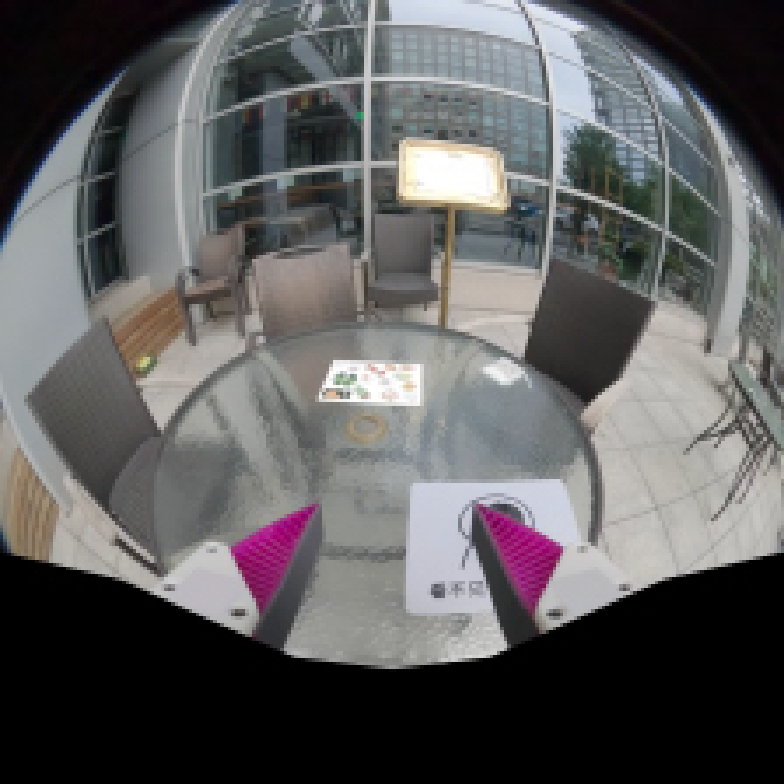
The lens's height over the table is 40.4cm.
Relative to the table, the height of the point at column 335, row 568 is 0.0cm.
